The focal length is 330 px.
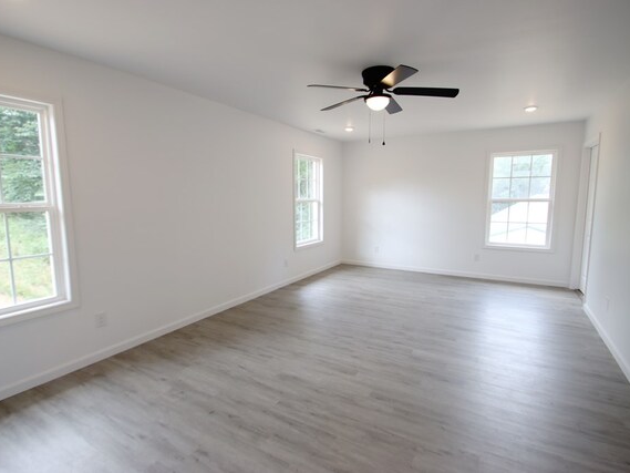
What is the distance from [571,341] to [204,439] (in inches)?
134

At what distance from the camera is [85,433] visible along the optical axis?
80.0 inches

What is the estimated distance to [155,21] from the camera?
6.83 feet

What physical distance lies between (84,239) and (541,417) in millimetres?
3596

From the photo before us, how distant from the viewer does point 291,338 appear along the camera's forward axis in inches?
131

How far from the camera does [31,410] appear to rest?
2.26 m

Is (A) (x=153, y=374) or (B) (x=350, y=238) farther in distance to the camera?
(B) (x=350, y=238)

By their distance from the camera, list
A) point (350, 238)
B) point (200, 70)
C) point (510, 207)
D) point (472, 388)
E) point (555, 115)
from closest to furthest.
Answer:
point (472, 388) < point (200, 70) < point (555, 115) < point (510, 207) < point (350, 238)

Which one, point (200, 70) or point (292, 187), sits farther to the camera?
point (292, 187)

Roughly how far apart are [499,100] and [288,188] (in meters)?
3.02

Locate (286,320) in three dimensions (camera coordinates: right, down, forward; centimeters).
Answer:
(-33, 96, 379)

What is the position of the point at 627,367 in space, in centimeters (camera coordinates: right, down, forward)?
(247, 103, 255)

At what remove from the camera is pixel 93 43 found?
240cm

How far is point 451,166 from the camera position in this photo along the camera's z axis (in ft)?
18.4

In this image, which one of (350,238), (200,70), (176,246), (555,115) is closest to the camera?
(200,70)

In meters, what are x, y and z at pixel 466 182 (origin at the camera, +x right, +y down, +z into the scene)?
(2.56, -0.92, 5.51)

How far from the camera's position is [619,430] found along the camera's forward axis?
1964mm

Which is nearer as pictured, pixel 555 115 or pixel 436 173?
pixel 555 115

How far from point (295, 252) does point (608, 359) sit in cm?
398

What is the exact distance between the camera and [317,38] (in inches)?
88.8

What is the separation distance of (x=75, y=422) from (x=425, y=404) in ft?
7.43

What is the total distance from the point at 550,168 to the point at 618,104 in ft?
6.18

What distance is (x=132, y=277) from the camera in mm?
3129
